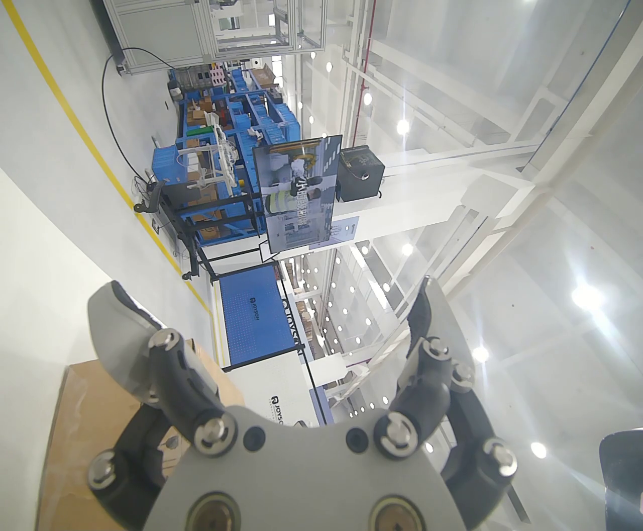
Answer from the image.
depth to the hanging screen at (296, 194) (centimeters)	238
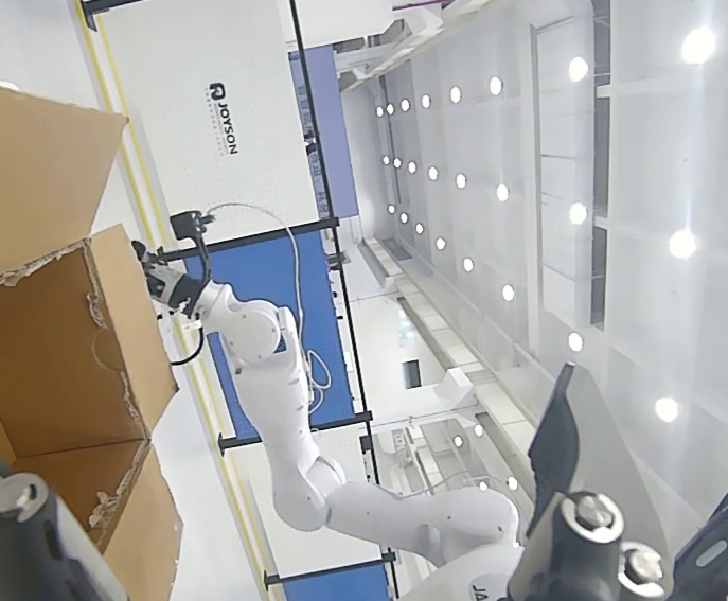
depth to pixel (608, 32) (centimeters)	616
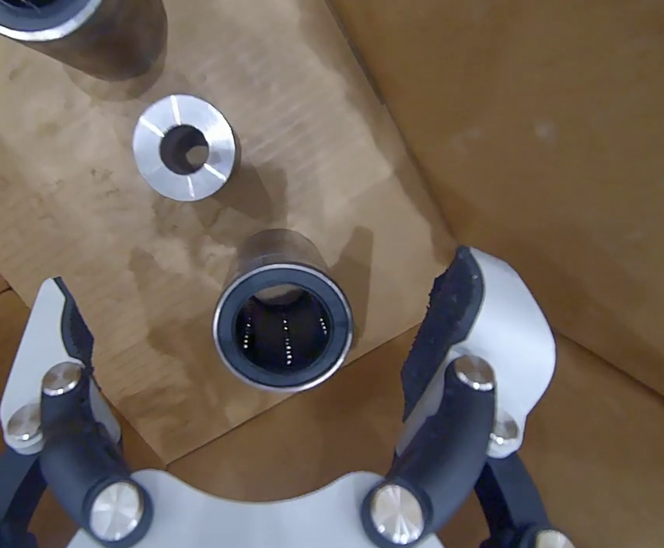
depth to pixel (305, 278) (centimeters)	13
